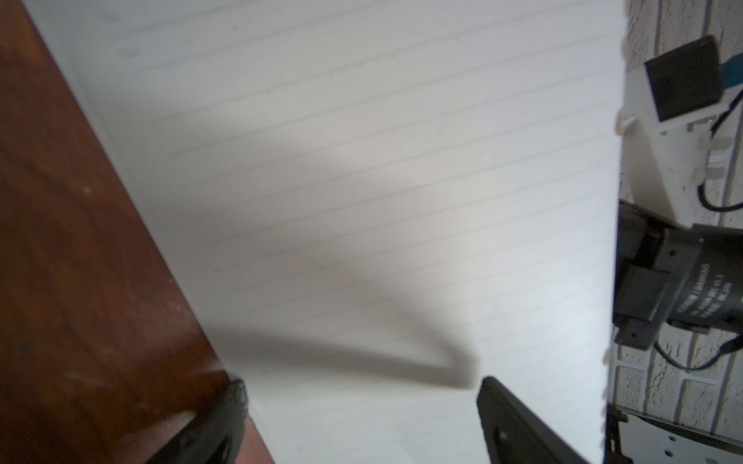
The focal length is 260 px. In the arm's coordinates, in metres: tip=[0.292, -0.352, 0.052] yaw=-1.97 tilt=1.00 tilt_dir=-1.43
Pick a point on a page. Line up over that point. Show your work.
Page: at (365, 158)
Where the gripper would land: (355, 377)
Error right in the image ≈ -0.018 m (as if seen from straight overhead; perspective puts the point's pixel right of the landing spot)
Error up in the image ≈ 0.072 m
Image right, in the arm's axes = (cos(yaw), sin(yaw)) = (cos(-1.97), sin(-1.97)) = (-0.389, -0.921)
Image up, in the arm's axes = (-sin(yaw), cos(yaw)) = (0.921, -0.389)
Move = error right × image right + error up × image up = -0.018 × (-0.389, -0.921) + 0.072 × (0.921, -0.389) = (0.073, -0.011) m
Goal = tip + move = (0.292, -0.352) + (0.073, -0.011) = (0.365, -0.363) m
Distance to move = √(0.073² + (-0.011)²) = 0.074 m
Lined up before the move (within 0.02 m)? 0.074 ≥ 0.02, so no
